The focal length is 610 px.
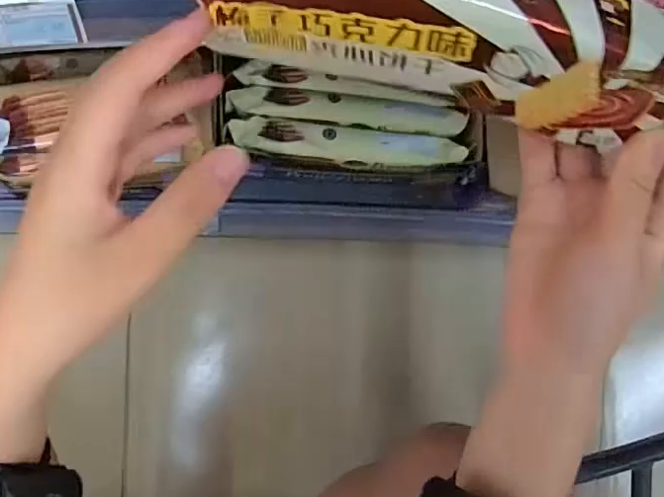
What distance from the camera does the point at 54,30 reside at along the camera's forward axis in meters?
0.292

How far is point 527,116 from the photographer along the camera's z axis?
0.214 metres

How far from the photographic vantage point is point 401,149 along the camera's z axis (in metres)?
0.487

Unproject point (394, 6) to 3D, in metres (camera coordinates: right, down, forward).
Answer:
(0.023, -0.076, 0.184)

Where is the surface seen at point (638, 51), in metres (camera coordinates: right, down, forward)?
(0.104, -0.062, 0.174)

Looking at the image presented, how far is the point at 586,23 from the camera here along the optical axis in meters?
0.175

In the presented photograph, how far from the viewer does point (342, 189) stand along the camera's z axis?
549 mm

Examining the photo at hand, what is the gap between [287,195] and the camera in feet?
1.789

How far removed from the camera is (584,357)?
224 millimetres

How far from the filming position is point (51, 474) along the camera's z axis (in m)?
0.215

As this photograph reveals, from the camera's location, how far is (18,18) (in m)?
0.275
